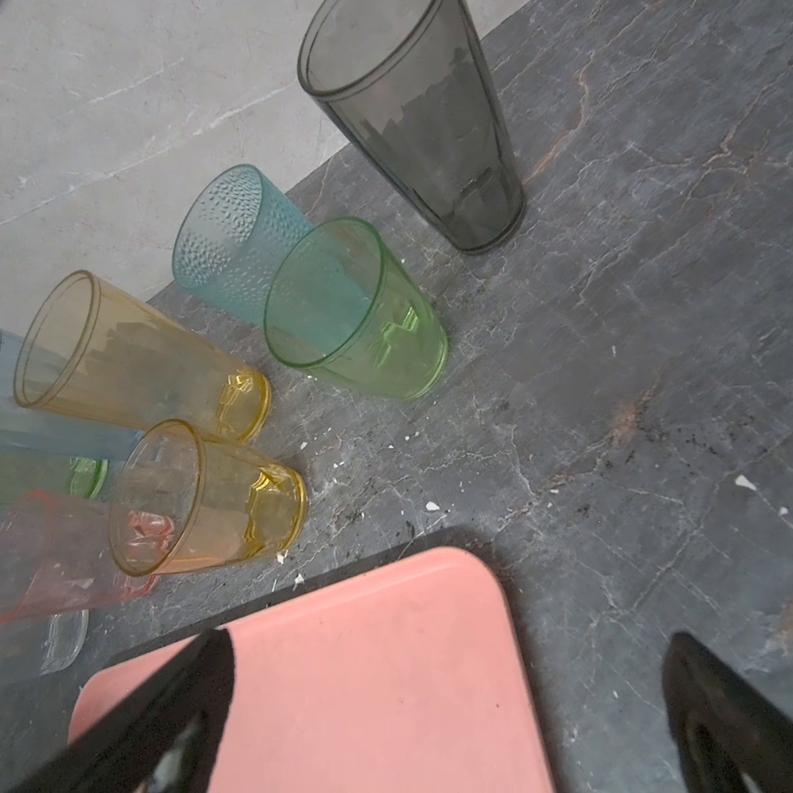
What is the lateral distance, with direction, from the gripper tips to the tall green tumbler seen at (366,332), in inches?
1.4 in to the left

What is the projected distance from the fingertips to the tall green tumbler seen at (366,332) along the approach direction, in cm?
Roughly 14.5 cm

